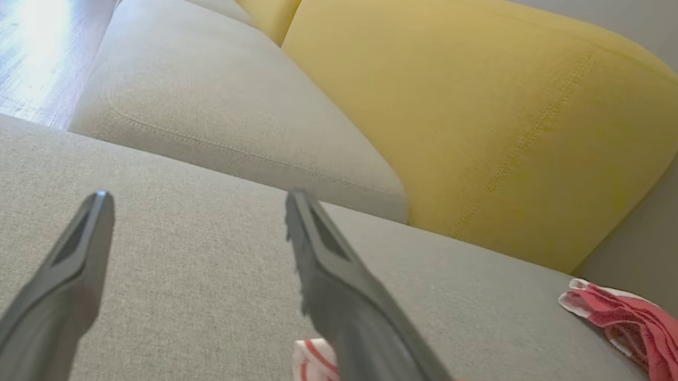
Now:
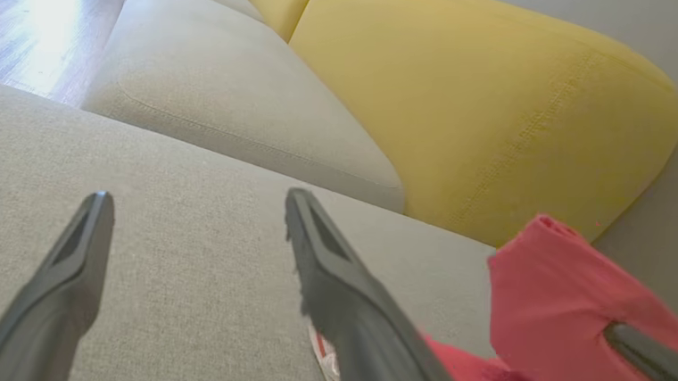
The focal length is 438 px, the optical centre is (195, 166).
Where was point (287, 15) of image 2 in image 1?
[279, 19]
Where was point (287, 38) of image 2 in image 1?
[280, 43]
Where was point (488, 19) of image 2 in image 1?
[484, 16]
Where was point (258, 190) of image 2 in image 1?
[256, 211]
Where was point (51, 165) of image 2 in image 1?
[32, 200]
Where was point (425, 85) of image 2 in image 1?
[422, 86]
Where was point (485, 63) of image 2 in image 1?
[484, 63]
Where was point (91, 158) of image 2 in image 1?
[76, 188]
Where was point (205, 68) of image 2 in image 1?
[197, 79]
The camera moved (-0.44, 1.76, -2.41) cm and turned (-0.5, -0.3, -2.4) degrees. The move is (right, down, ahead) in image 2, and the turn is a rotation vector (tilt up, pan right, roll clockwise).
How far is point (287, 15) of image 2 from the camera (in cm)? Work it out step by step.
Match in image 1: (279, 19)
Lens distortion: small
Without the rotation = (279, 19) rotated by (0.5, 0.3, 2.4) degrees = (288, 18)
Parallax in y = 18 − 15 = 3 px, too small to triangulate
Depth ≈ 174.5 cm
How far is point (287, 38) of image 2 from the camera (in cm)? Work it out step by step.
Match in image 1: (280, 43)
Lens distortion: small
Without the rotation = (280, 43) rotated by (0.5, 0.3, 2.4) degrees = (288, 42)
Parallax in y = 42 − 38 = 4 px, too small to triangulate
Depth ≈ 172.9 cm
